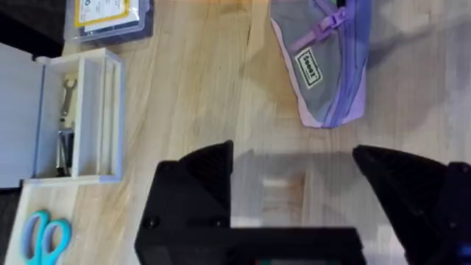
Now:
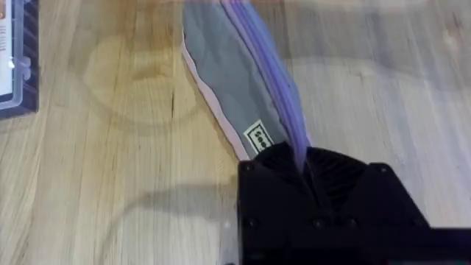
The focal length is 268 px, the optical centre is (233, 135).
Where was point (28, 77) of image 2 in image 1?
[147, 10]
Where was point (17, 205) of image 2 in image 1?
[138, 100]
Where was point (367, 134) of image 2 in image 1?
[422, 70]
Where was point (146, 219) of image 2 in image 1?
[220, 120]
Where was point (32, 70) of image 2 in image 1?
[150, 4]
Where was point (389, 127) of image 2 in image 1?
[448, 65]
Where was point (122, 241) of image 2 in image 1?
[202, 132]
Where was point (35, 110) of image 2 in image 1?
[151, 35]
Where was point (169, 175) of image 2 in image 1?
[240, 90]
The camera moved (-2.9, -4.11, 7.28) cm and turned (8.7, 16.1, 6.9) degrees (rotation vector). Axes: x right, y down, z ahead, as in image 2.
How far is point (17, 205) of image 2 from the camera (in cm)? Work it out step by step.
Match in image 1: (138, 100)
Lens distortion: small
Without the rotation = (138, 100) rotated by (-8.7, -16.1, -6.9) degrees = (40, 157)
Parallax in y = 157 - 205 = -48 px
Pixels from centre = 157 - 135 = 22 px
Depth = (focal length × move down - pixels from centre × move ahead) / parallax = (268 × (-4.11) - 22 × 7.28) / (-48) = (-1101.48 - 160.16) / (-48) = -1261.64 / (-48) = 26.3 cm
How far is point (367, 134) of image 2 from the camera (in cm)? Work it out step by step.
Match in image 1: (422, 70)
Lens distortion: small
Without the rotation = (422, 70) rotated by (-8.7, -16.1, -6.9) degrees = (317, 103)
Parallax in x = 317 - 367 = -50 px
Pixels from centre = 317 - 233 = 84 px
Depth = (focal length × move right - pixels from centre × move ahead) / parallax = (268 × (-2.9) - 84 × 7.28) / (-50) = (-777.2 - 611.52) / (-50) = -1388.72 / (-50) = 27.8 cm
